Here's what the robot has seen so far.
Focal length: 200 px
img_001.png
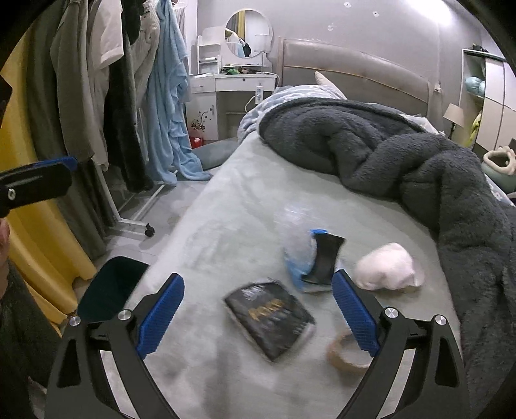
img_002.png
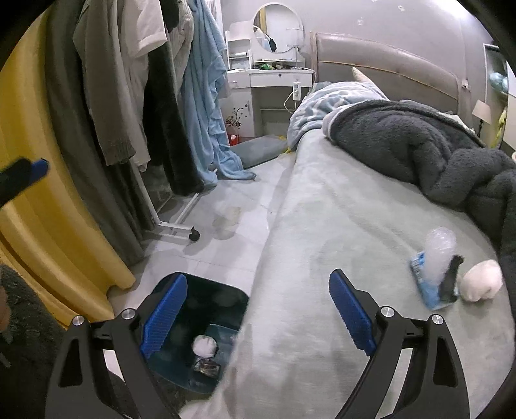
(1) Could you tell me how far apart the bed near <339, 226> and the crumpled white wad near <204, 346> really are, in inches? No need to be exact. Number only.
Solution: 20
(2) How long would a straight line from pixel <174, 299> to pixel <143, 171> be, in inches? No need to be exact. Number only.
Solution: 29
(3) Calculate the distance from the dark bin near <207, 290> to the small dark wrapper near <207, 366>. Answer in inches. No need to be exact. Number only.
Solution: 11
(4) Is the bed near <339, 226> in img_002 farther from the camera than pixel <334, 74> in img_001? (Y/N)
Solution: N.
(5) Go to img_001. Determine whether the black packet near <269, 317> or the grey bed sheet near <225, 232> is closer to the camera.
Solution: black packet
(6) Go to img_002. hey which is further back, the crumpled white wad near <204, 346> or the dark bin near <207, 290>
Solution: crumpled white wad
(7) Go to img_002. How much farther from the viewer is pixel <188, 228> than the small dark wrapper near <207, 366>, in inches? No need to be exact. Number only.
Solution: 15
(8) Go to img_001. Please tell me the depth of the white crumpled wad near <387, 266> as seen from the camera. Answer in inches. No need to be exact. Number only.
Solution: 6
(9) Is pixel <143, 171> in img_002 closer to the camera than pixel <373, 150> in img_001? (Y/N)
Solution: N.
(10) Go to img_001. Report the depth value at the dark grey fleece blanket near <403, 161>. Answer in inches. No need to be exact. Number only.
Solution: 11
